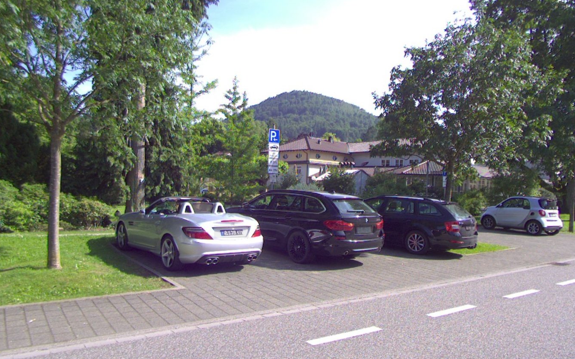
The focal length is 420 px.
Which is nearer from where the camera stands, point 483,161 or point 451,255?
point 451,255

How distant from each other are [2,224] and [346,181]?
91.3 feet

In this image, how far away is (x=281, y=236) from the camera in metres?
9.12

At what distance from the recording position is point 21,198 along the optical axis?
16.3 m

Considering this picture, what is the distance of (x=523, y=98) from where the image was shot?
11979 mm

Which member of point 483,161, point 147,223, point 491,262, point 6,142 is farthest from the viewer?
point 6,142

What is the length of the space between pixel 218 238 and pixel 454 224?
6.33 meters

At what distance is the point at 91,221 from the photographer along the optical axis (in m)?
19.5

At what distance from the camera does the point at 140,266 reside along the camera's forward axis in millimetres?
7479

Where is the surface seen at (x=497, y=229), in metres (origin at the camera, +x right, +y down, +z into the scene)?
(8.60, 2.02, 17.99)

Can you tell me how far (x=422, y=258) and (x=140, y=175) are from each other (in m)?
13.9

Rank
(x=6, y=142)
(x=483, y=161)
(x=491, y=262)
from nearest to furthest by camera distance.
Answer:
(x=491, y=262) < (x=483, y=161) < (x=6, y=142)

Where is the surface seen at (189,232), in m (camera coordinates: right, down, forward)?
(-1.71, 0.88, 7.14)

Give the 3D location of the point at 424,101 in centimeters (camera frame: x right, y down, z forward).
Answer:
(371, -204, 1195)

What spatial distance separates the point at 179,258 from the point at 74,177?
14800mm

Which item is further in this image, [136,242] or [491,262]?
[491,262]

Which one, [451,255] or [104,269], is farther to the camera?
[451,255]

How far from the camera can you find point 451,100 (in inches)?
466

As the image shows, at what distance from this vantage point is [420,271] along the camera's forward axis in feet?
28.3

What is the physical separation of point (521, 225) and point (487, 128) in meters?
7.55

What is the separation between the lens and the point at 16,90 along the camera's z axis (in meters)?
5.24

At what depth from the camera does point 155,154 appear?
2021cm

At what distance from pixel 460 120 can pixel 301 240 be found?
7.88m
